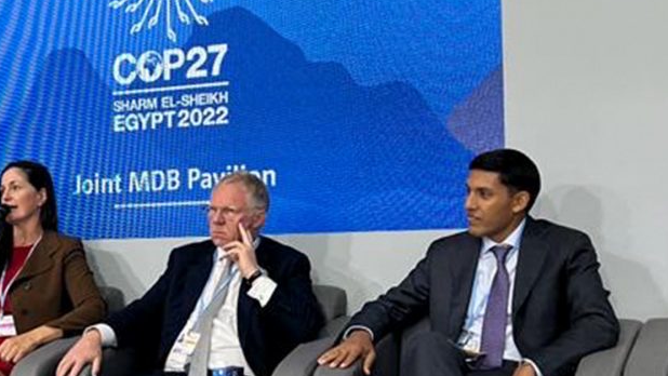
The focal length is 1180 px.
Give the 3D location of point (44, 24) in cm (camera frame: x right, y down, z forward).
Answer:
(-119, -68, 481)

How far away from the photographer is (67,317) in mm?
4110

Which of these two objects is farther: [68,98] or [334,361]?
[68,98]

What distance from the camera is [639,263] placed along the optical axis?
4070 mm

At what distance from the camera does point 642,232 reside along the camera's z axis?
4071 mm

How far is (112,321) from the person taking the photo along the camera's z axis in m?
3.97

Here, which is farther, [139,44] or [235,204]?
[139,44]

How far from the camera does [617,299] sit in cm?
409

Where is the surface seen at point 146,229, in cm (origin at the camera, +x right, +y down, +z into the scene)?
(-74, 16, 461)

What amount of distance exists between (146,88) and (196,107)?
24 centimetres

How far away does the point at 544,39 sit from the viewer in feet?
13.8

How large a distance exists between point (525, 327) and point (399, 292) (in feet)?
1.48

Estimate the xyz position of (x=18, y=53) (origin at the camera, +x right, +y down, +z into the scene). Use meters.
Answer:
(-1.31, -0.56, 4.84)

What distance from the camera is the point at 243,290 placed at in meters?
3.81

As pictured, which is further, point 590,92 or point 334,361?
point 590,92

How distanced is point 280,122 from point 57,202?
1.03 m

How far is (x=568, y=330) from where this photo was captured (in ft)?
11.7

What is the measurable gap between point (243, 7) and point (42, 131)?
99cm

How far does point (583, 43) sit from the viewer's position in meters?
4.17

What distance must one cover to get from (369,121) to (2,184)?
1.40 m

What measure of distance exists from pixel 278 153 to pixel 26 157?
112 cm
